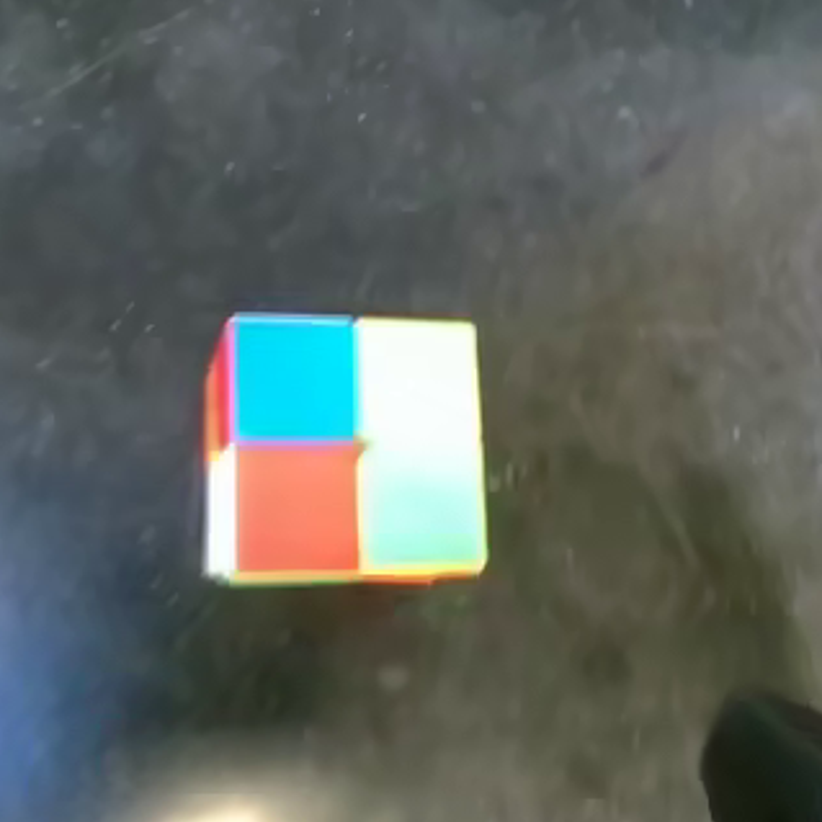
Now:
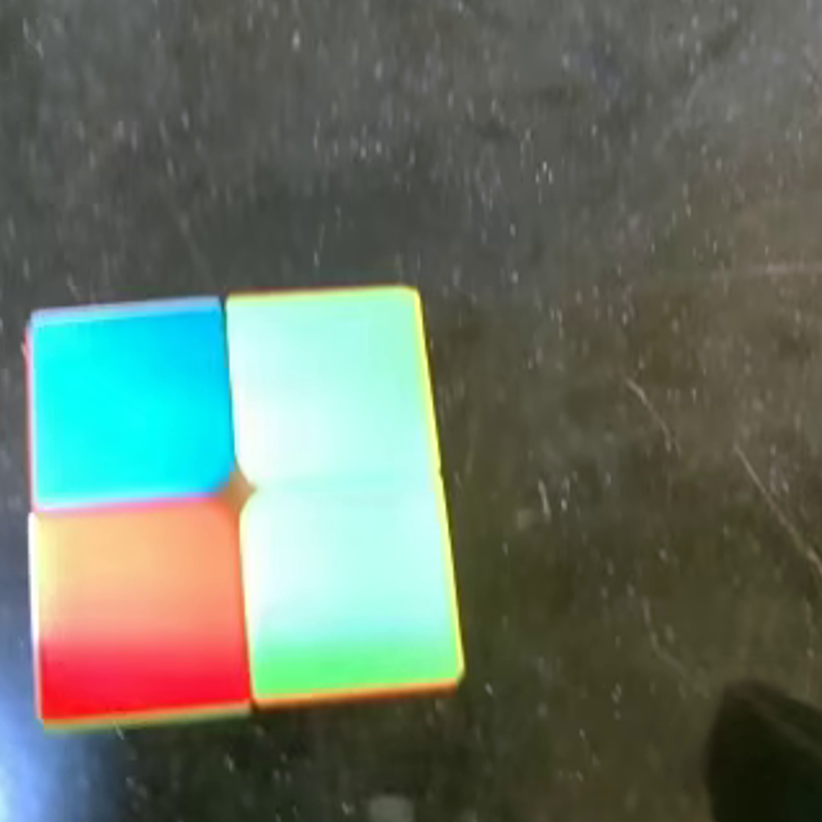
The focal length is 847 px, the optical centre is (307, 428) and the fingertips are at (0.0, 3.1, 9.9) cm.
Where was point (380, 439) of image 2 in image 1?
[447, 420]
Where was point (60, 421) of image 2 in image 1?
[250, 387]
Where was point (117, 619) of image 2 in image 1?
[282, 515]
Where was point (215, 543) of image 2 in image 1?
[342, 474]
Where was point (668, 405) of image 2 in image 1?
[594, 416]
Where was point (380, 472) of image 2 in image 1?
[446, 441]
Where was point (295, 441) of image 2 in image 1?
[396, 416]
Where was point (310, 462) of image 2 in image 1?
[405, 430]
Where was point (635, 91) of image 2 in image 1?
[595, 189]
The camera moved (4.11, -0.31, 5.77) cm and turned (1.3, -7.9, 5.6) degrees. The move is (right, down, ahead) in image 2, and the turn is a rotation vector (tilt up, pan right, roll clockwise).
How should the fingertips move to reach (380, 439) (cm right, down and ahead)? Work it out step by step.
Same point in image 1: (447, 420)
Lens distortion: small
With the camera's turn undone = (447, 420) rotated by (-1.3, 7.9, -5.6) degrees = (570, 419)
Disparity in x = 570 - 380 = 190 px
Pixels from centre = 570 - 307 = 263 px
Depth = (focal length * move right - pixels from centre * move ahead) / disparity = (847 * 4.11 - 263 * 5.77) / 190 = (3481.17 - 1517.51) / 190 = 1963.66 / 190 = 10.3 cm
Right of the camera = (x - centre x) * depth / focal length = (380 - 307) * 10.3 / 847 = 0.9 cm
Down from the camera = (y - centre y) * depth / focal length = (439 - 428) * 10.3 / 847 = 0.1 cm
Offset = (right, down, depth) - fingertips = (0.9, 0.1, 10.3) - (0.0, 3.1, 9.9) = (0.9, -3.0, 0.4) cm
Between the fingers? no
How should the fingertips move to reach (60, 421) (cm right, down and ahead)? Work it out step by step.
Same point in image 1: (250, 387)
Lens distortion: small
With the camera's turn undone = (250, 387) rotated by (-1.3, 7.9, -5.6) degrees = (364, 406)
Disparity in x = 364 - 60 = 304 px
Pixels from centre = 364 - 307 = 57 px
Depth = (focal length * move right - pixels from centre * move ahead) / disparity = (847 * 4.11 - 57 * 5.77) / 304 = (3481.17 - 328.89) / 304 = 3152.28 / 304 = 10.4 cm
Right of the camera = (x - centre x) * depth / focal length = (60 - 307) * 10.4 / 847 = -3.0 cm
Down from the camera = (y - centre y) * depth / focal length = (421 - 428) * 10.4 / 847 = -0.1 cm
Offset = (right, down, depth) - fingertips = (-3.0, -0.1, 10.4) - (0.0, 3.1, 9.9) = (-3.0, -3.2, 0.5) cm
Between the fingers? no
